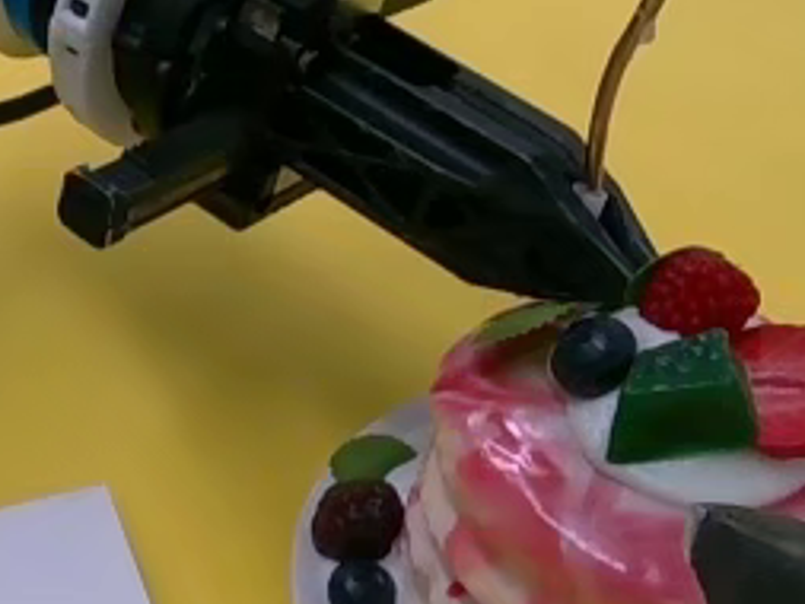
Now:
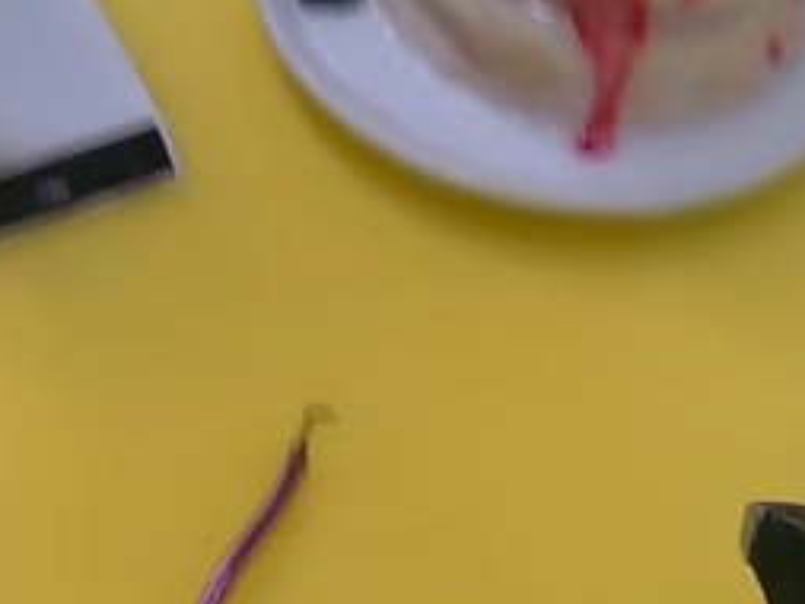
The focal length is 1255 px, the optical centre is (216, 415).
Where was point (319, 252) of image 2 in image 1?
out of view
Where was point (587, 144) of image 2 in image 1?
out of view
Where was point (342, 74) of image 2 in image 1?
out of view
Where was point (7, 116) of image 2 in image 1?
out of view
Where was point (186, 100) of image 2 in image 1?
out of view
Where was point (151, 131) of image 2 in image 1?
out of view
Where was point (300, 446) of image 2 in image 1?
out of view
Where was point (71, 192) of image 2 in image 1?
out of view
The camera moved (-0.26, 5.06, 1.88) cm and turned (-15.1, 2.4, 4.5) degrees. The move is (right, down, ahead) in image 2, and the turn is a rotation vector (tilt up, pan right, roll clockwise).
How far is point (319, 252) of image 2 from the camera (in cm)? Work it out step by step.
Match in image 1: out of view, so can't triangulate
Estimated depth ≈ 22.5 cm
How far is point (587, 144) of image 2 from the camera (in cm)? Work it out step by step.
Match in image 1: out of view, so can't triangulate
Estimated depth ≈ 21.8 cm
